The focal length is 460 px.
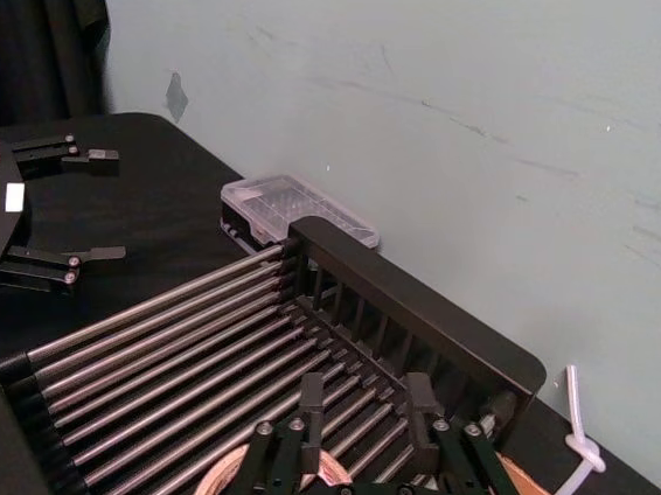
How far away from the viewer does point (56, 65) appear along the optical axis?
816mm

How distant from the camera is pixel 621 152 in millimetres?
268

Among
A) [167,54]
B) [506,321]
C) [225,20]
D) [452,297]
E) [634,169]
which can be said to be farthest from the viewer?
[167,54]

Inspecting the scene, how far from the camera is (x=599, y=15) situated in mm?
256

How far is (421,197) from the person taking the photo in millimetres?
401

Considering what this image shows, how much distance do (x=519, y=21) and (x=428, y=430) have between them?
0.263 meters

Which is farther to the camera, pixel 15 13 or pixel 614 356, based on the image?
pixel 15 13

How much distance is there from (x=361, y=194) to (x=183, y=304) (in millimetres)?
215

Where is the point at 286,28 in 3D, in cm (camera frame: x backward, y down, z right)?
(-47.0, -22.3, -4.4)

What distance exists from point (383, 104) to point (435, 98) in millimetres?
57

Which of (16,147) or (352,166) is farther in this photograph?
(352,166)

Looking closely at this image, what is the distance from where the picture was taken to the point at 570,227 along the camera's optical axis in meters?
0.307

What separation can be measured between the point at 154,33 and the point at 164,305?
0.561 metres

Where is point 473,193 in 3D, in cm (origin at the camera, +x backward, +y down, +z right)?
(-35.8, -4.3, 11.3)

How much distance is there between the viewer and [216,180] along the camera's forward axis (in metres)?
0.600

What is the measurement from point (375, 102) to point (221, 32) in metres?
0.266

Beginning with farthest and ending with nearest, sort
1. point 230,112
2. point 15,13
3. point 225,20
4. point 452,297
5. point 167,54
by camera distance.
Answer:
1. point 15,13
2. point 167,54
3. point 230,112
4. point 225,20
5. point 452,297

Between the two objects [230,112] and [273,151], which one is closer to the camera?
[273,151]

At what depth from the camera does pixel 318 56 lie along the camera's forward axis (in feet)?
1.468

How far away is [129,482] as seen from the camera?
261 millimetres

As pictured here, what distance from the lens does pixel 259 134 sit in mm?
570

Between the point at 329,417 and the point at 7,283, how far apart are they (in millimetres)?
211

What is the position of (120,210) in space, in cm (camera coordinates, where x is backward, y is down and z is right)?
(-51.7, -4.1, -23.1)
